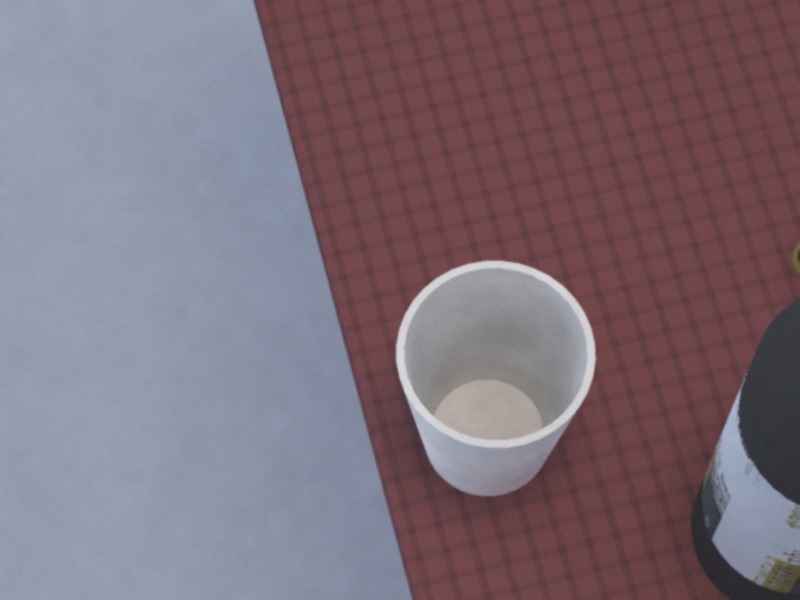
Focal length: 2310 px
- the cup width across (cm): 8
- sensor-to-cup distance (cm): 99
